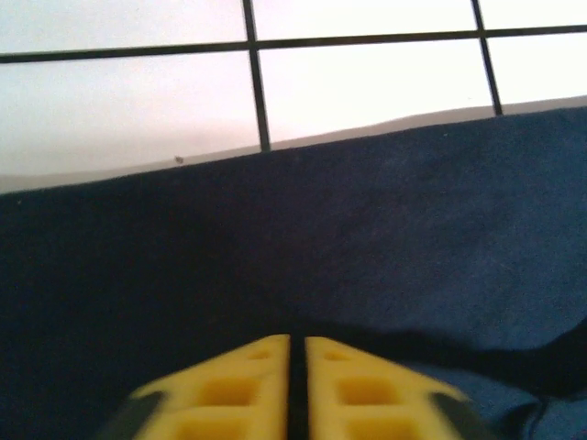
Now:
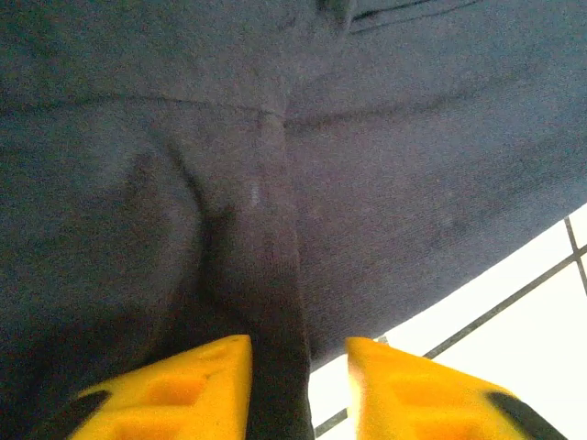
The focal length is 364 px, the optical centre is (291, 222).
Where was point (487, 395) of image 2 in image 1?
on the gripper
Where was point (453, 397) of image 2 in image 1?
on the gripper
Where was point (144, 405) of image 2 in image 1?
on the gripper
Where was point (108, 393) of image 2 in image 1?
on the gripper
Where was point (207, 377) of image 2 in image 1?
on the gripper
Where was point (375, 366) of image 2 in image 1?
on the gripper
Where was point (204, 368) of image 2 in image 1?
on the gripper
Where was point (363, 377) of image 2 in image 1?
on the gripper
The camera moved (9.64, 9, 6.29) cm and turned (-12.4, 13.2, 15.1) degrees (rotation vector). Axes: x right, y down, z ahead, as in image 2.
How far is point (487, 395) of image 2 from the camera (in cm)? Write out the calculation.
Match in image 1: it moves with the camera, so can't triangulate
Depth by eye ≈ 6.3 cm
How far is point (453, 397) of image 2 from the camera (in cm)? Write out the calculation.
Match in image 1: it moves with the camera, so can't triangulate
Depth by eye ≈ 6.5 cm
